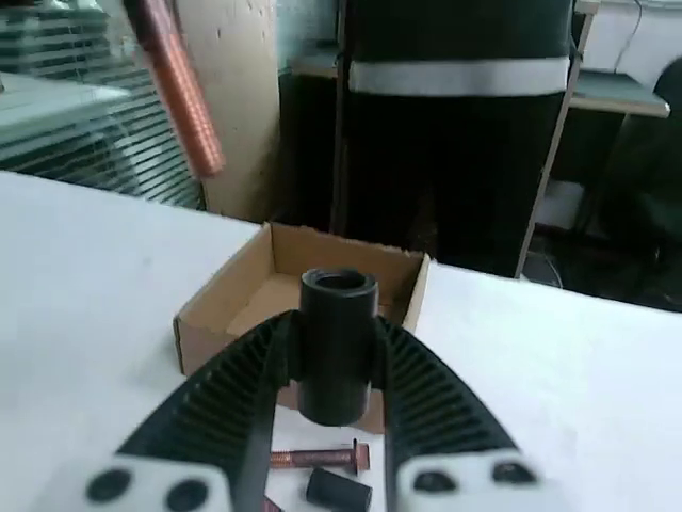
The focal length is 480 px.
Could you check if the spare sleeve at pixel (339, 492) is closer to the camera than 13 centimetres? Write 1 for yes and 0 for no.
0
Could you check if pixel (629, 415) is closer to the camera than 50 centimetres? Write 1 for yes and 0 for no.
1
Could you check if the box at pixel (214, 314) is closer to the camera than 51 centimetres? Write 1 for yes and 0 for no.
1
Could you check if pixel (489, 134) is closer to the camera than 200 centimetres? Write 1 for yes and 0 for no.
1
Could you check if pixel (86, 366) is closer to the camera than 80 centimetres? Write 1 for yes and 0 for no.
1
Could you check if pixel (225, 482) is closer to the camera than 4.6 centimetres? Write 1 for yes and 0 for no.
0
